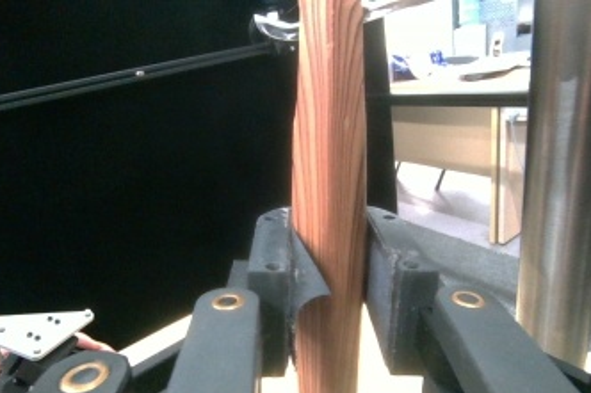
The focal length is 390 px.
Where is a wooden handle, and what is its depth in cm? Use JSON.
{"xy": [328, 178], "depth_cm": 8.5}
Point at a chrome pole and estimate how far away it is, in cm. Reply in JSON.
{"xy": [572, 178], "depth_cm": 8.5}
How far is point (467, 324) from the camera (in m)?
0.064
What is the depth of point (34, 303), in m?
1.093
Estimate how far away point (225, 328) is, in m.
0.063
